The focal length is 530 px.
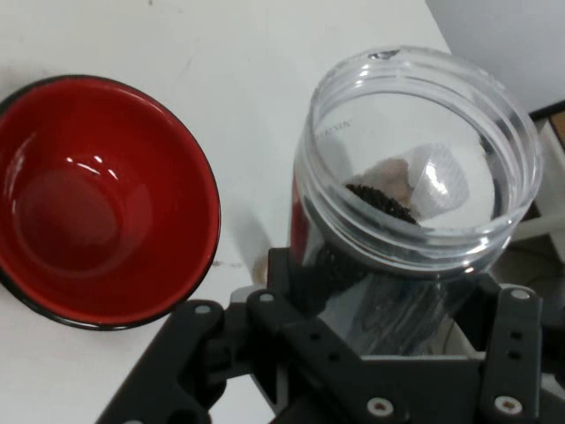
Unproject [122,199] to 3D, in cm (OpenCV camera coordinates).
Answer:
(-11.5, -0.8, 38.2)

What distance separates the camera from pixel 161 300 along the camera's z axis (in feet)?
1.080

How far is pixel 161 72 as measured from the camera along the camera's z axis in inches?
17.52

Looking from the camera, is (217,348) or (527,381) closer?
(527,381)

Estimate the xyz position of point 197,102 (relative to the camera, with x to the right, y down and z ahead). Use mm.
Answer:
(-74, -95, 463)

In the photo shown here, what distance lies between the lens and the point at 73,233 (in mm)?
358

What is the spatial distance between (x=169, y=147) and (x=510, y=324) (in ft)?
0.948

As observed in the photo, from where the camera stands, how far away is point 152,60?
0.442 metres

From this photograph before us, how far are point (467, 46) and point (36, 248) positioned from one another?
73.0 cm

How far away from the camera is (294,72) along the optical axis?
0.559 meters

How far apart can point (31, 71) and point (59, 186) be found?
0.278ft

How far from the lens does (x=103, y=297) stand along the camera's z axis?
0.335 m

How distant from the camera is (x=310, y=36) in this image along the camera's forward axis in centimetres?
59.2

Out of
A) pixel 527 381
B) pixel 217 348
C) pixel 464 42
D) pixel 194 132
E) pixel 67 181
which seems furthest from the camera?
pixel 464 42

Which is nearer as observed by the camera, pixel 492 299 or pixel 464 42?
pixel 492 299

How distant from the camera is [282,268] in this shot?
0.562 feet

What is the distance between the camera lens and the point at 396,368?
11.4 centimetres

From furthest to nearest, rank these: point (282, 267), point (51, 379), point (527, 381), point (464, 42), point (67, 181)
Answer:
1. point (464, 42)
2. point (67, 181)
3. point (51, 379)
4. point (282, 267)
5. point (527, 381)

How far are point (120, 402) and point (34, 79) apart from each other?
331 mm

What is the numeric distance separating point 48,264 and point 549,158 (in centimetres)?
121.2

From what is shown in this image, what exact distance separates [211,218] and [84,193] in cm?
8.9

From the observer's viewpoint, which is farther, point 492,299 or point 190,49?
point 190,49

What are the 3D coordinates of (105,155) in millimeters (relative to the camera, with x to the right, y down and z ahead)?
(-124, -39, 374)
